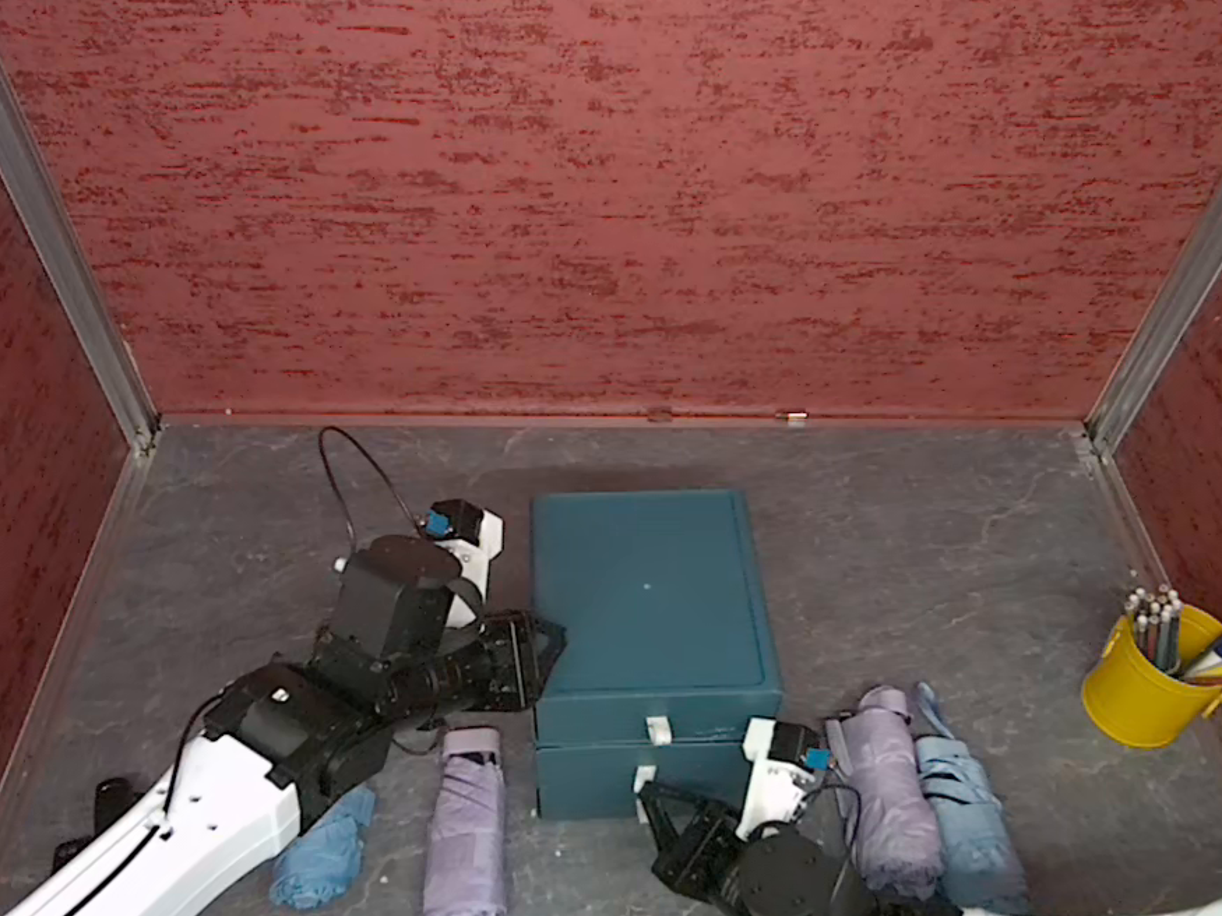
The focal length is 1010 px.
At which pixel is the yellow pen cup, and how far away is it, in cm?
(1138, 701), 92.1 cm
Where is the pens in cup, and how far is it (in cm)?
(1158, 613), 85.5 cm
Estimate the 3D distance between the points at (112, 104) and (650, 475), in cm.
66.7
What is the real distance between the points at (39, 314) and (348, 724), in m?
0.751
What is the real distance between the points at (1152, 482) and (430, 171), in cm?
89.9
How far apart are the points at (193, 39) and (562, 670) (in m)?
0.654
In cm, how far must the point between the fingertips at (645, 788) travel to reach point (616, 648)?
12.4
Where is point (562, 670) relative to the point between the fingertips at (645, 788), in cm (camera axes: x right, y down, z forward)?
-6.6, -10.1, -4.9
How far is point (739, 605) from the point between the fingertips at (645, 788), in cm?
16.5
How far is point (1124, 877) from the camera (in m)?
0.899
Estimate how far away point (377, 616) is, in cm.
57.6
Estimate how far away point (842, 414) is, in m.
1.270
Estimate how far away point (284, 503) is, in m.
1.151
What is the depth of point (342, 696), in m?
0.592
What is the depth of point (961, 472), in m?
1.191
